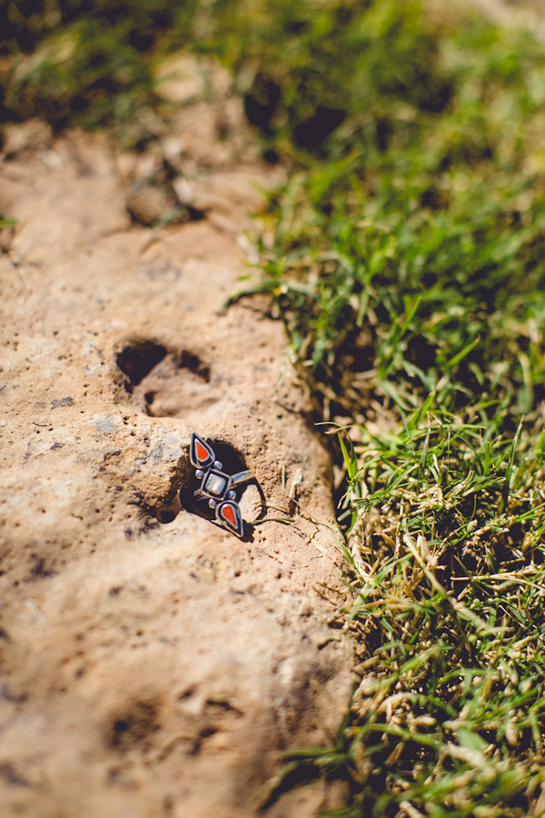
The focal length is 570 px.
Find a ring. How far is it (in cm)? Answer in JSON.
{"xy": [218, 484], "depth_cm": 14.9}
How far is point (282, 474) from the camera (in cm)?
16.2
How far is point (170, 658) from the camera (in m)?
0.130
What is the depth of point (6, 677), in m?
0.125
